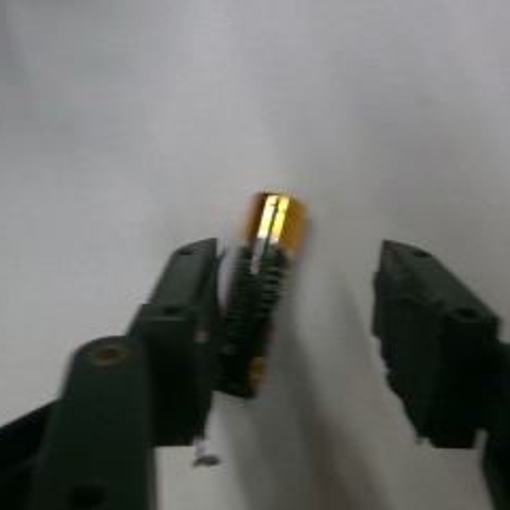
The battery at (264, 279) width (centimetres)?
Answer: Best guess: 1.1 cm.
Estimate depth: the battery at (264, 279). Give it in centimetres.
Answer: Looks like 11.1 cm.
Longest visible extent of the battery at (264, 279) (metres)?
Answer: Estimated 0.050 m.
